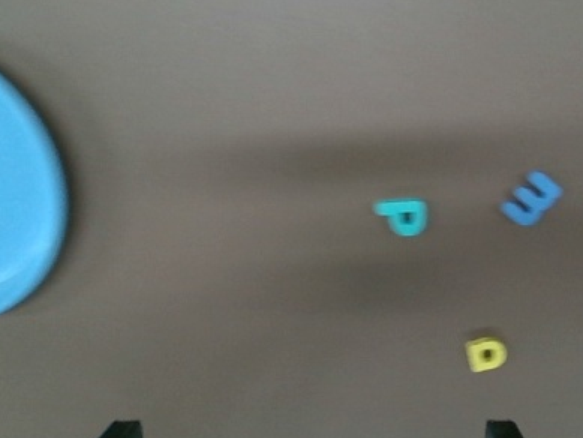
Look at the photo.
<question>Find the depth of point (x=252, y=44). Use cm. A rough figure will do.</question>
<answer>38 cm.</answer>
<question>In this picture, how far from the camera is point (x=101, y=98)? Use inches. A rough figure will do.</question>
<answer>15 in.</answer>
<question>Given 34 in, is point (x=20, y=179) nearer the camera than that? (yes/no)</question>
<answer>Yes.</answer>
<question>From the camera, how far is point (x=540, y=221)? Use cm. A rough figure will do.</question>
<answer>40 cm.</answer>
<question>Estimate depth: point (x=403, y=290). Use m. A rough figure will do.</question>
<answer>0.42 m.</answer>
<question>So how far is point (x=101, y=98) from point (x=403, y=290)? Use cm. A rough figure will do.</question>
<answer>25 cm.</answer>
